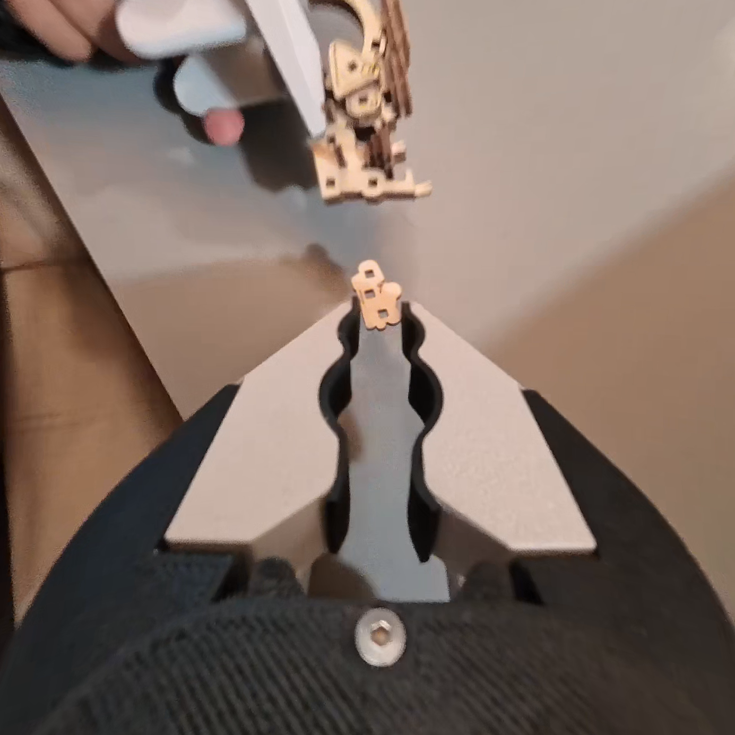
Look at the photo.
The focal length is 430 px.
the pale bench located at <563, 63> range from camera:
22.7 cm
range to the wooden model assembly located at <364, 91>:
14.0 cm
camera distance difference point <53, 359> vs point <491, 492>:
14.9 cm
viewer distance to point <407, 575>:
15.4 cm
